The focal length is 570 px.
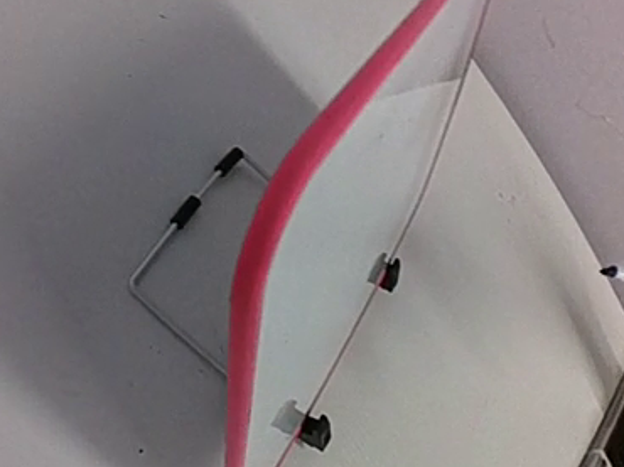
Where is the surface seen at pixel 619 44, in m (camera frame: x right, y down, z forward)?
(0.417, -0.253, 0.672)

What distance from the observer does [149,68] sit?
445 mm

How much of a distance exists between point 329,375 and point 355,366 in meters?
0.036

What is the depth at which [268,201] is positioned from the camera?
111 mm

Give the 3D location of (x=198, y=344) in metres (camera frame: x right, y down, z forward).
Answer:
(-0.075, 0.073, 0.368)

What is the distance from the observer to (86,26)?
42.9cm

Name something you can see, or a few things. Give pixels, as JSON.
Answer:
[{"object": "board", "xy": [336, 255]}, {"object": "wire stand", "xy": [186, 213]}]

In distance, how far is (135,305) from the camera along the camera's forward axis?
0.357 metres

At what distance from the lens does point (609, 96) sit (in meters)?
0.707

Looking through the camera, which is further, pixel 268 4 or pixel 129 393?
pixel 268 4

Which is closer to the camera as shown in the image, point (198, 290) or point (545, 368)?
point (198, 290)

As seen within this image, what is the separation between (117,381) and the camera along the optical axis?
12.95 inches

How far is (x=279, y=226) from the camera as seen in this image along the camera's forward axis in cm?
11.1

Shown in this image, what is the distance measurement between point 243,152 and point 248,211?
48mm

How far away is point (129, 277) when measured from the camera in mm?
363

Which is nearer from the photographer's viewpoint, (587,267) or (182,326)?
(182,326)

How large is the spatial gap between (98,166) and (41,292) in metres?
0.104

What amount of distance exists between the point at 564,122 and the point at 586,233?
167 millimetres
